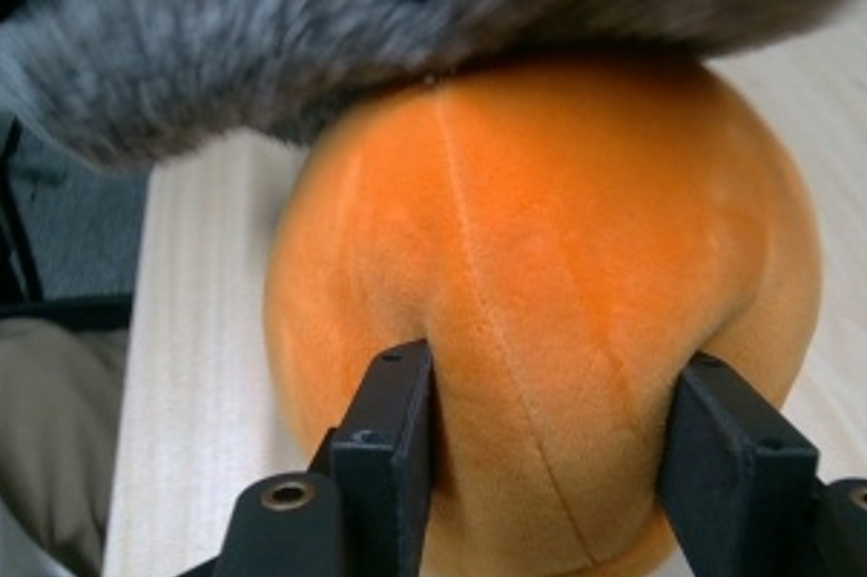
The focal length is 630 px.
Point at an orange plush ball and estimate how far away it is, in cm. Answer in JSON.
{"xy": [549, 288], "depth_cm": 8.3}
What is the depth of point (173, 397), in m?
0.19
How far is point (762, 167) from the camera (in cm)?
9.7
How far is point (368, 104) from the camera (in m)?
0.09
